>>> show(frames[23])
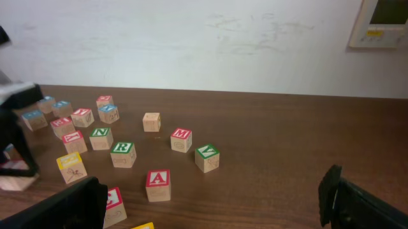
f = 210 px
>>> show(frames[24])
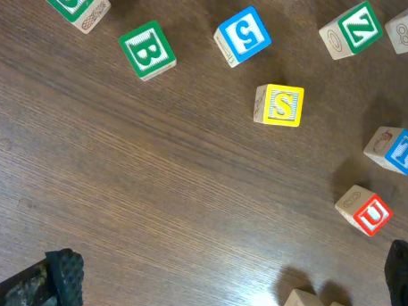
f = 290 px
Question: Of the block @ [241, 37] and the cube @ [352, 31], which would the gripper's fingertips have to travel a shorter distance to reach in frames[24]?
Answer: the block

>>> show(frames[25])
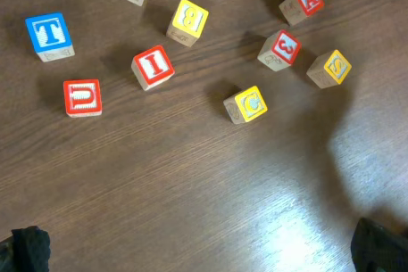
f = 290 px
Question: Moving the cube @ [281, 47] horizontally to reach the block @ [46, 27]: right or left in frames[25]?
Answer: left

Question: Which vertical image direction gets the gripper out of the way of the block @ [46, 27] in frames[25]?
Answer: down

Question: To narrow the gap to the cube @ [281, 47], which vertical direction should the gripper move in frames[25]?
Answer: up

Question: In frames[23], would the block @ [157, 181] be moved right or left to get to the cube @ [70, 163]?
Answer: left

